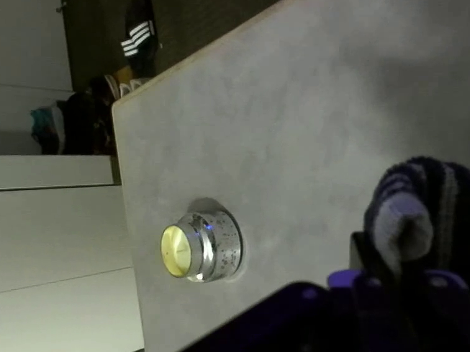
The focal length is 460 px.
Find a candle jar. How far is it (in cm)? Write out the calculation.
Location: (206, 245)
Endpoints: (161, 254), (242, 238)
Apparent size = sqrt((242 - 161)**2 + (254 - 238)**2) = 83 px
Actual size ~ 8.7 cm
Distance from the camera = focal length * actual size / apparent size = 460 * 8.7 / 83 = 48.2 cm
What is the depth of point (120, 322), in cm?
254.8
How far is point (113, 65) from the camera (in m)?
2.47
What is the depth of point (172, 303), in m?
0.61
